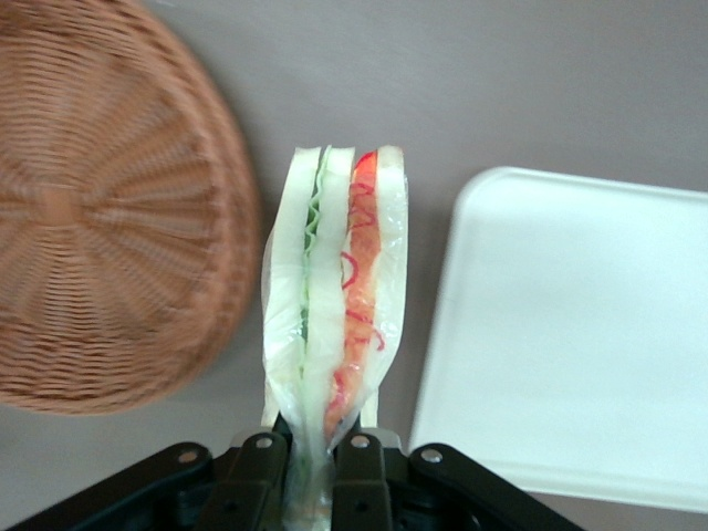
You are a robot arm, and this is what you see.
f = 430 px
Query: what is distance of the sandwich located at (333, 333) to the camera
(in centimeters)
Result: It's roughly 14.2 cm from the lens.
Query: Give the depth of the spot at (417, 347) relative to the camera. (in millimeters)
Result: It's roughly 343 mm from the lens.
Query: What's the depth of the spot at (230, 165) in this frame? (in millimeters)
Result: It's about 245 mm away.
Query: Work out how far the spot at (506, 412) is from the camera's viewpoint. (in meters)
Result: It's 0.357 m away.
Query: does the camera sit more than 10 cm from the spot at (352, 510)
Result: no
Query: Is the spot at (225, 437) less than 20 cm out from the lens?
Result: no
